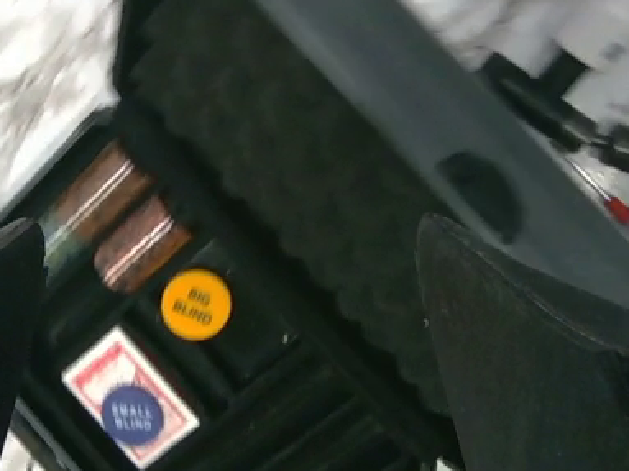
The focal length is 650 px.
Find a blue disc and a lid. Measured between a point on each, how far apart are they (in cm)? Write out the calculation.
Blue disc: at (130, 416), depth ≈ 46.7 cm
Lid: at (288, 86), depth ≈ 26.1 cm
Gap across the image ≈ 24.3 cm
Depth gap = 46.7 − 26.1 = 20.6 cm
Straight-line distance = √(gap across the image² + depth gap²) = √(24.3² + 20.6²) = 31.9 cm
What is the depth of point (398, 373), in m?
0.385
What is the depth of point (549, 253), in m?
0.206
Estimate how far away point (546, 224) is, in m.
0.210
